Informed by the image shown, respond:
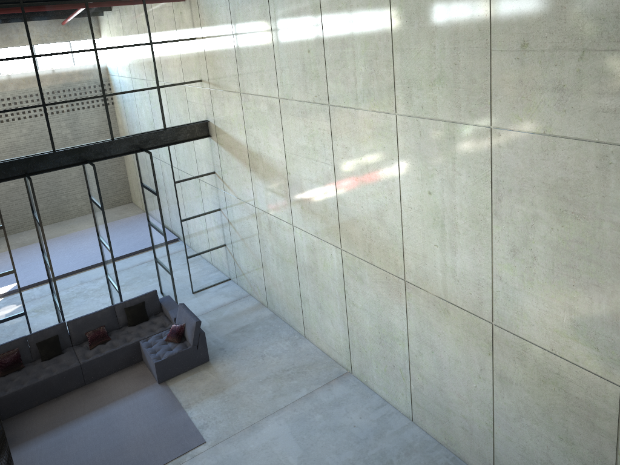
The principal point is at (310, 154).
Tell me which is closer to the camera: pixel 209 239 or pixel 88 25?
pixel 88 25

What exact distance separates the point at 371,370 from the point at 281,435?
1.67 meters

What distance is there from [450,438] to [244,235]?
5.71 m

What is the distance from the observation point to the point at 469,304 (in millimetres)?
6257

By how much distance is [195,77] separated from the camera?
1131 centimetres

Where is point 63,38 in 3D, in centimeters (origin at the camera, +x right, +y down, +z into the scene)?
(-453, -214, 976)

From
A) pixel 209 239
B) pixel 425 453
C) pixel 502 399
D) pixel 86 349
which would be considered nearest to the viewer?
pixel 502 399

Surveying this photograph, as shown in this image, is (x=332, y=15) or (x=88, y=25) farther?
(x=88, y=25)

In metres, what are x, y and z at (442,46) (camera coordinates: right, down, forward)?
(1.43, -1.17, 5.74)

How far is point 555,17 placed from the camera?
463 cm

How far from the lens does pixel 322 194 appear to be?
840 cm

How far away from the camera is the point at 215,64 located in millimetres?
10642

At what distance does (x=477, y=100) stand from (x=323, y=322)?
17.6 feet

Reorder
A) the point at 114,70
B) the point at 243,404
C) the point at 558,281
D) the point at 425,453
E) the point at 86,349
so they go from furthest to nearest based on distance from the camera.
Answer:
the point at 114,70
the point at 86,349
the point at 243,404
the point at 425,453
the point at 558,281

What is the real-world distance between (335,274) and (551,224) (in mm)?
4167

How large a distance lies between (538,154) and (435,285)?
93.9 inches

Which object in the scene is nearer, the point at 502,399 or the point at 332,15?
the point at 502,399

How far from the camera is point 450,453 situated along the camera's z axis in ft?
23.4

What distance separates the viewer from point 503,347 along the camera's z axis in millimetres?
5972

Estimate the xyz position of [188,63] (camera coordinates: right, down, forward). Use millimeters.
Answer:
(-2554, -1927, 11176)

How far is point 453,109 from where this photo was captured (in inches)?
229

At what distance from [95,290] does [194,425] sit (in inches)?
226

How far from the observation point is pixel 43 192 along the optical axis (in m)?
17.3
